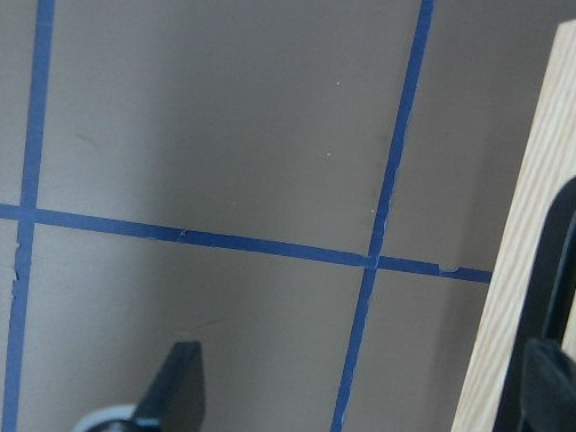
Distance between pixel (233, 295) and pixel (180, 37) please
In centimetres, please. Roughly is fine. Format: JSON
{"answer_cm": 18}
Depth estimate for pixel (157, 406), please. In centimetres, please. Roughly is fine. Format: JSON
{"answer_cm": 11}
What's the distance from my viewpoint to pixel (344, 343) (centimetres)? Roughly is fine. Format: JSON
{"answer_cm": 41}
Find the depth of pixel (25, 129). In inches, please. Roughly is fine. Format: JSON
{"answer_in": 14}
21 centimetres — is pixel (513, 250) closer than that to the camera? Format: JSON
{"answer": false}
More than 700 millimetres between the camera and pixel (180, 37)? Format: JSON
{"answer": false}
